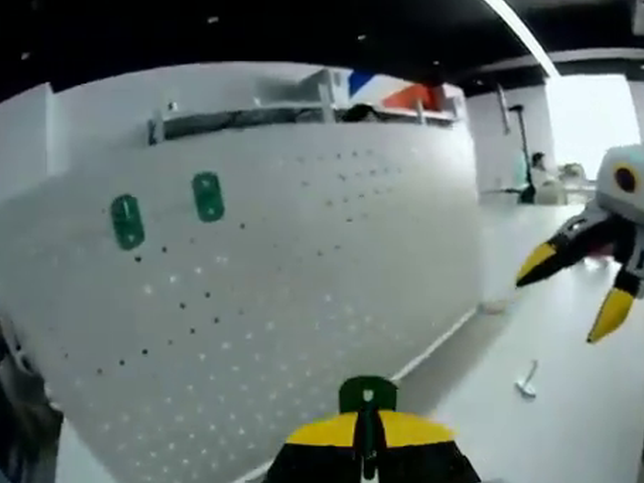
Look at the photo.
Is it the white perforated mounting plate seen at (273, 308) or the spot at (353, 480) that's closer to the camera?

spot at (353, 480)

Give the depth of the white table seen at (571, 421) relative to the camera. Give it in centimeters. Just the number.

21.9

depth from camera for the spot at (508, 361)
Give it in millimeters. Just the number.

377

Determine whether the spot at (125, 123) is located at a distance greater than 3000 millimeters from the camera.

No

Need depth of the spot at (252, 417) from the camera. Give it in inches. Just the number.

11.1

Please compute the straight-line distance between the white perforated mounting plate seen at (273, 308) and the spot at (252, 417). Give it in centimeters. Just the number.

12.6

